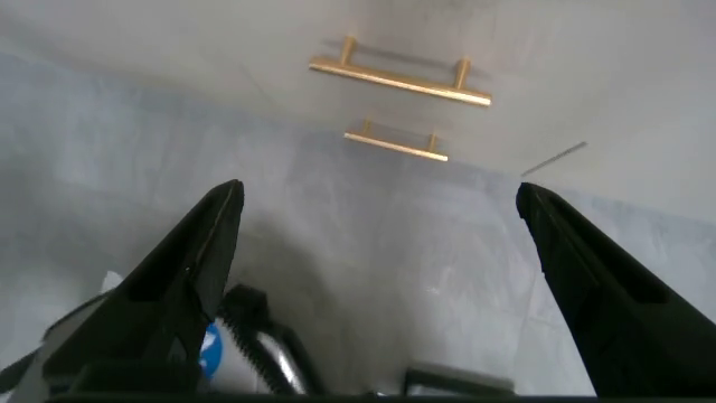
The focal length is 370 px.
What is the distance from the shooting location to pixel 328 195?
0.717 m

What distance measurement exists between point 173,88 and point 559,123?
0.599m

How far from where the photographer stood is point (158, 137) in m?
0.764

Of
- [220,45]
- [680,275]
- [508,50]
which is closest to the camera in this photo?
[508,50]

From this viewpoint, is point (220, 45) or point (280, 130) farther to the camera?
point (280, 130)

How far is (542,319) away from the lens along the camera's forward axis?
2.182ft

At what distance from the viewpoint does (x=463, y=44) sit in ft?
0.919

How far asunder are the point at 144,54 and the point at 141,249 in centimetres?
41.5

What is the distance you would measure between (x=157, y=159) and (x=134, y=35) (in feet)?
1.235

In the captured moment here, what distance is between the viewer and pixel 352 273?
70.2 cm

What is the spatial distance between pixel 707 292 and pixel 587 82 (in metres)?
0.620

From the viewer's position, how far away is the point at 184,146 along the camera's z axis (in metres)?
0.755

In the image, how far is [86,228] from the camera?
757 millimetres

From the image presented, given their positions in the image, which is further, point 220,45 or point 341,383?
point 341,383

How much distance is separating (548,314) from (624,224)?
21.5cm

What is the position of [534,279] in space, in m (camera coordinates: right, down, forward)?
(0.329, 0.145, 0.672)

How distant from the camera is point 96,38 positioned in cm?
47.6

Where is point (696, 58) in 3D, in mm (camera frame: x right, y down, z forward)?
(219, -91, 233)

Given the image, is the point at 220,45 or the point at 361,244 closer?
the point at 220,45

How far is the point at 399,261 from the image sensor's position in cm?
69.5

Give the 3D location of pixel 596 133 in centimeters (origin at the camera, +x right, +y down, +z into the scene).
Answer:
(24.9, -6.9, 37.6)

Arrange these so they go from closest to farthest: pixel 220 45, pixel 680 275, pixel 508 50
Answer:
pixel 508 50 < pixel 220 45 < pixel 680 275

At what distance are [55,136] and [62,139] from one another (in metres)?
0.018
